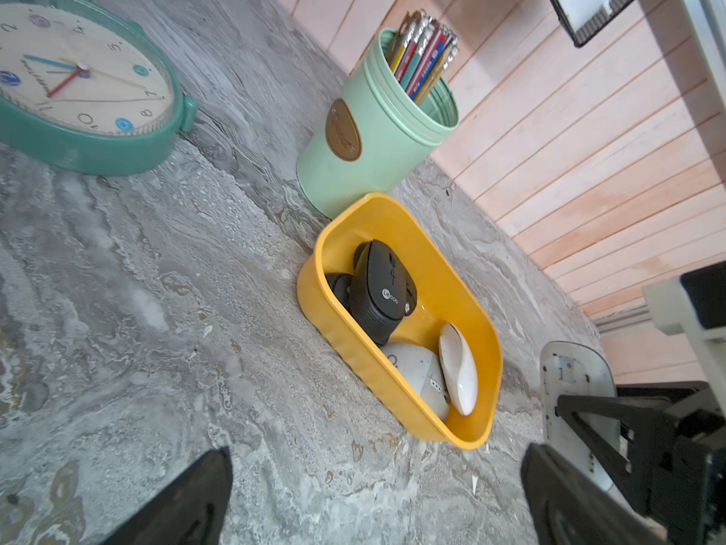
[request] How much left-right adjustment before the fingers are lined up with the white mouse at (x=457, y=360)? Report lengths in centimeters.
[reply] Should be 8.2 cm right.
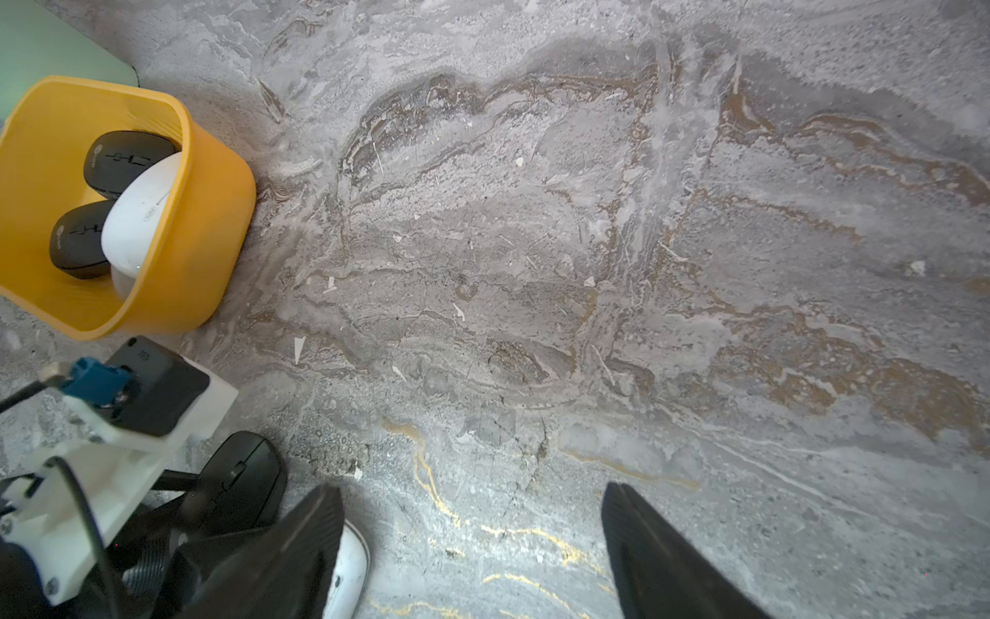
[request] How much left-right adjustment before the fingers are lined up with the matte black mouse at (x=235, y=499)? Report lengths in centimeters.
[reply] Should be 15.2 cm left.
